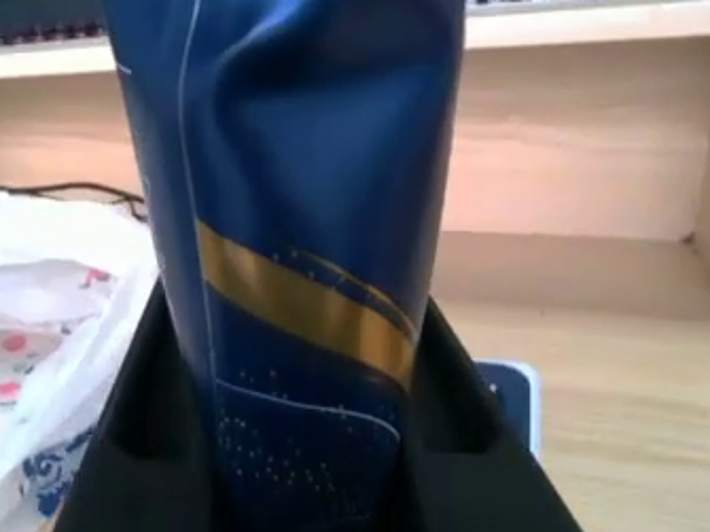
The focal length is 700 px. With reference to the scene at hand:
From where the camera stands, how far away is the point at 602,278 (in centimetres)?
49.8

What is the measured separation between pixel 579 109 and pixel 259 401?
0.511m

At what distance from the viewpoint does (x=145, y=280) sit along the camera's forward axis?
1.132 feet

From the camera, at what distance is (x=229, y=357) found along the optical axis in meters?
0.068

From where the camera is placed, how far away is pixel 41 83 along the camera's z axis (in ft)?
2.022

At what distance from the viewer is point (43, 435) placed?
0.268 metres

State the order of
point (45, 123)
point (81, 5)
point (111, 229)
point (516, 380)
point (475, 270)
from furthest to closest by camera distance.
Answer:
1. point (81, 5)
2. point (45, 123)
3. point (475, 270)
4. point (111, 229)
5. point (516, 380)

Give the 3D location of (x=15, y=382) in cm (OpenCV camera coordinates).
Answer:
(-20.1, 7.0, 38.5)

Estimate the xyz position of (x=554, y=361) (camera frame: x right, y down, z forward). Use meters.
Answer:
(0.106, 0.052, 0.403)

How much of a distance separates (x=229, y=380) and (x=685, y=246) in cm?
52.6

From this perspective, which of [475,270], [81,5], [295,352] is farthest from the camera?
[81,5]

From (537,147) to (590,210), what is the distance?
0.063 m

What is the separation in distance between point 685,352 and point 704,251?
0.125 meters

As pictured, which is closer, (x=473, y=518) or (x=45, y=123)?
(x=473, y=518)

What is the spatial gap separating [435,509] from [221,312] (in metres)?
0.031

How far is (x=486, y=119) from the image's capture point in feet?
1.817

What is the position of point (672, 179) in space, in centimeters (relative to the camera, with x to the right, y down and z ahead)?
(22.0, -6.1, 53.7)

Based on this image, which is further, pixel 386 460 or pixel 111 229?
pixel 111 229

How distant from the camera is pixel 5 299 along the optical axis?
0.428 m

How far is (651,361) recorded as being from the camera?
0.401 m

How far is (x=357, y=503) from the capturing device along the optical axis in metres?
0.078

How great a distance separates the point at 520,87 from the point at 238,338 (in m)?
0.508

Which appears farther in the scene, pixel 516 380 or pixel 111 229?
pixel 111 229
